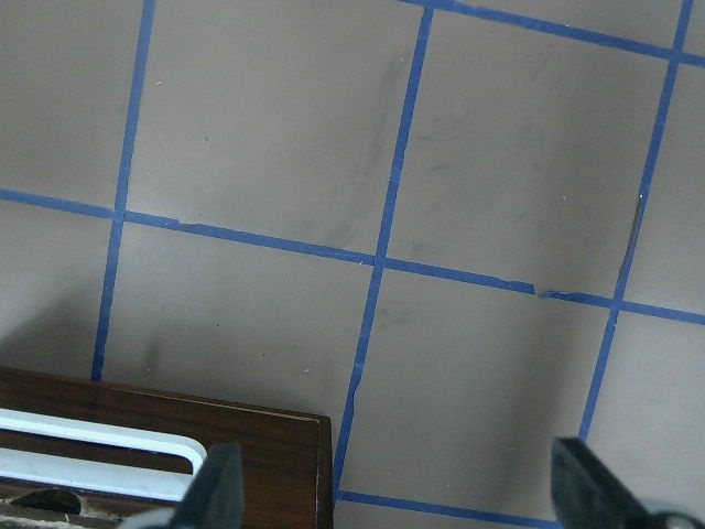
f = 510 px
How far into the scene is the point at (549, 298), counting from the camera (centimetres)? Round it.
50

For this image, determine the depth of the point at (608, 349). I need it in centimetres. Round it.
51

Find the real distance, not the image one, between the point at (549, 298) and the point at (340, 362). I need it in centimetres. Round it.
21

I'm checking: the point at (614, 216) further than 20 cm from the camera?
yes

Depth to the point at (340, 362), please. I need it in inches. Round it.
20

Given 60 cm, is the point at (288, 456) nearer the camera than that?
yes

